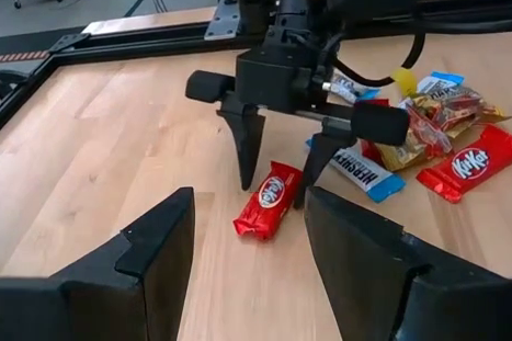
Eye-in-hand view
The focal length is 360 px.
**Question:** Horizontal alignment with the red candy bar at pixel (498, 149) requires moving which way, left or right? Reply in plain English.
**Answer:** The red candy bar at pixel (498, 149) is positioned to the gripper's right.

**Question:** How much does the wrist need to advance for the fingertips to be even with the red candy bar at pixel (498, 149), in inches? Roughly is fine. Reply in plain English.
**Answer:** The forward offset of the red candy bar at pixel (498, 149) from the gripper's fingertips along the gripper's axis is 8 in.

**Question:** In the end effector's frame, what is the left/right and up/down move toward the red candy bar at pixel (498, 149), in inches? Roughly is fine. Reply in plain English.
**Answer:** In the gripper's own frame, pointing the fingers straight at the red candy bar at pixel (498, 149) calls for a shift of 9 in right and 2 in down.

